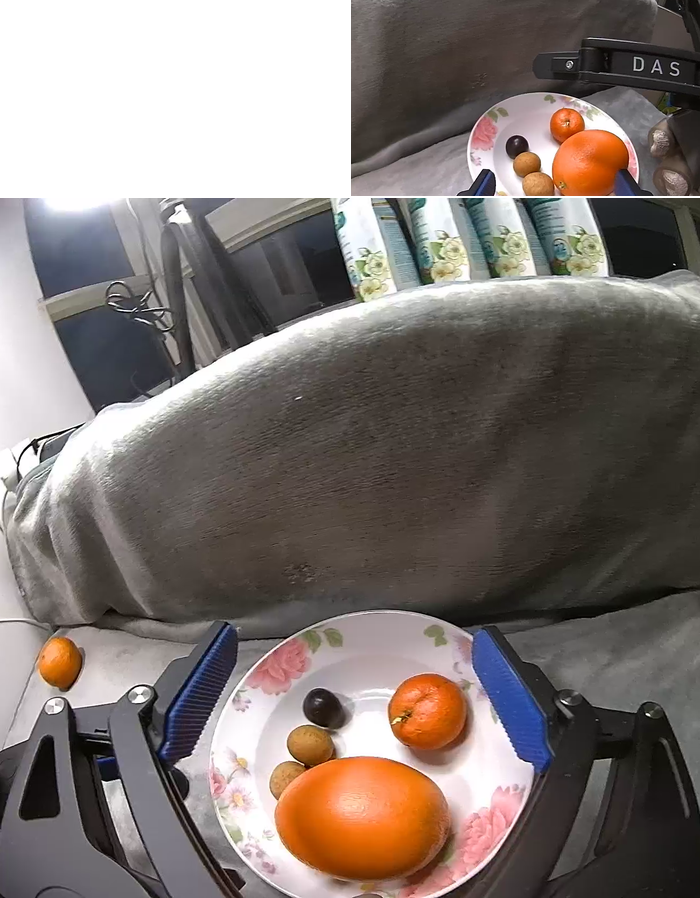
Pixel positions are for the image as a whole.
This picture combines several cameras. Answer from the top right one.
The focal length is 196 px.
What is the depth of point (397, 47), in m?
0.114
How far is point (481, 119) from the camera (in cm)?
20.2
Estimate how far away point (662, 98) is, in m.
0.661
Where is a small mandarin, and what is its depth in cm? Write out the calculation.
Pixel: (567, 124)
Opposite edges: (550, 132), (580, 114)
Size in pixels = sqrt((580 - 550)^2 + (132 - 114)^2) = 35 px
Real size: about 4.0 cm
Depth = focal length * real size / size in pixels = 196 * 4.0 / 35 = 22.4 cm
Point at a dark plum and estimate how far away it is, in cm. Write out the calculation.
Pixel: (517, 146)
Opposite edges: (505, 151), (526, 139)
Size in pixels = sqrt((526 - 505)^2 + (151 - 139)^2) = 24 px
Real size: about 2.5 cm
Depth = focal length * real size / size in pixels = 196 * 2.5 / 24 = 20.4 cm
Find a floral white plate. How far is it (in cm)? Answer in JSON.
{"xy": [526, 106], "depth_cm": 24.3}
